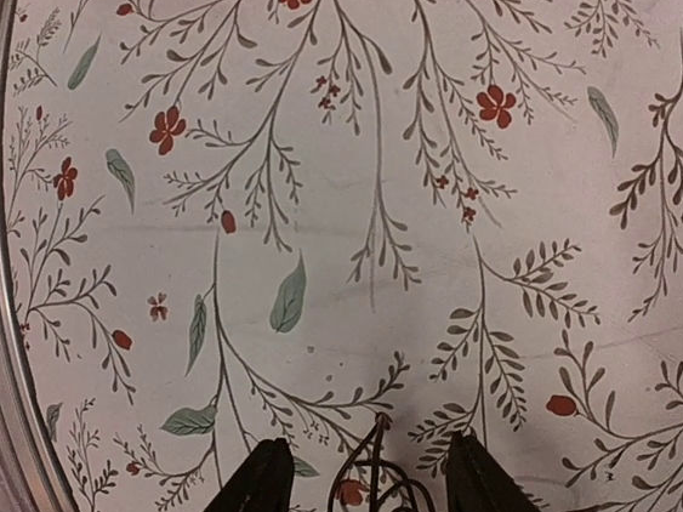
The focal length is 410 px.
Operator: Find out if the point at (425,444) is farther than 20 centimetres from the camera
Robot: no
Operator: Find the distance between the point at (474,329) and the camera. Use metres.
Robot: The point at (474,329) sits about 0.125 metres away.
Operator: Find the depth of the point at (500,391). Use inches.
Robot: I'd estimate 4.8 inches.
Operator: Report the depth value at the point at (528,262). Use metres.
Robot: It's about 0.121 metres away.
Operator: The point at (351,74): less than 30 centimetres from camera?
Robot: yes
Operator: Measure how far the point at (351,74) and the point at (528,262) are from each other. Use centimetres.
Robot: Approximately 8.6 centimetres.
